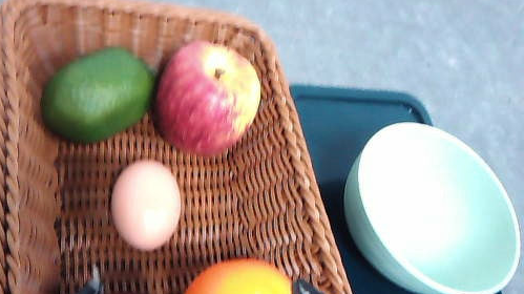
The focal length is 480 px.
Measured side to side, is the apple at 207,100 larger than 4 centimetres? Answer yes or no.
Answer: yes
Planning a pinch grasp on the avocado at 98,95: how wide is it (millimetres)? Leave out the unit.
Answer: 52
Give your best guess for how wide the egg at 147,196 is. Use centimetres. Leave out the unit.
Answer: 4.3
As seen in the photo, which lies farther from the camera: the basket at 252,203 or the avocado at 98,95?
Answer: basket
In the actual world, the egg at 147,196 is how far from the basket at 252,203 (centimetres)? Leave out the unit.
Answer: 8.9
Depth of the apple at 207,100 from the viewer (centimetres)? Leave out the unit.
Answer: 30.5
